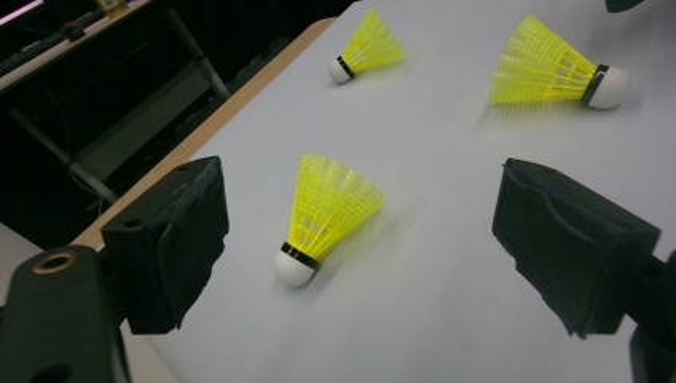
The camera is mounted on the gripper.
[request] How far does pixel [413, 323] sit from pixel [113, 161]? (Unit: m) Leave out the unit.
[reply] 1.678
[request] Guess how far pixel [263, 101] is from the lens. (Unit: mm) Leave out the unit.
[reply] 447
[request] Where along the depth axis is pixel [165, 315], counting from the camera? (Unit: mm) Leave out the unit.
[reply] 72
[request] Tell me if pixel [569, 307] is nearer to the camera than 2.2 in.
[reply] No
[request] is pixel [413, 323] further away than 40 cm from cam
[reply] No
